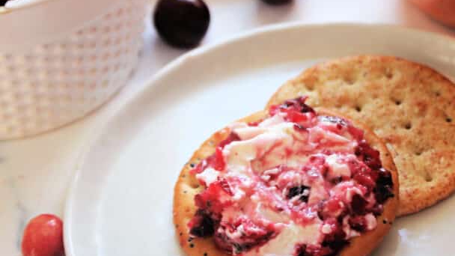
the dark red cranberry at column 181, row 18 camera range: 43 centimeters
measured depth of the cracker with cranberry spread at column 284, row 200: 36 centimeters
